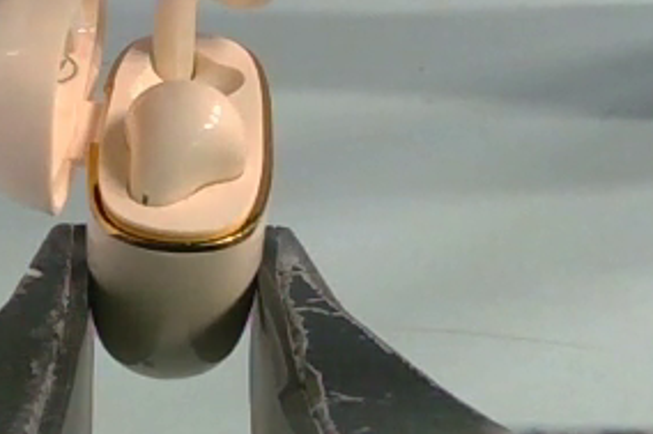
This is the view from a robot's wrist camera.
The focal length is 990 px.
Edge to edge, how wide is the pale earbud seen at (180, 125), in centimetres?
1.4 centimetres
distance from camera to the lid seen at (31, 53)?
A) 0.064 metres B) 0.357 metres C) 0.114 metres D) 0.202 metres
C) 0.114 metres
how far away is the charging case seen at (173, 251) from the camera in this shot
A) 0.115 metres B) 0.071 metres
A) 0.115 metres
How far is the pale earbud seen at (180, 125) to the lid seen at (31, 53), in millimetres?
20 millimetres
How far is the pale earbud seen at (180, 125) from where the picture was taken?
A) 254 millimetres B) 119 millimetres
B) 119 millimetres
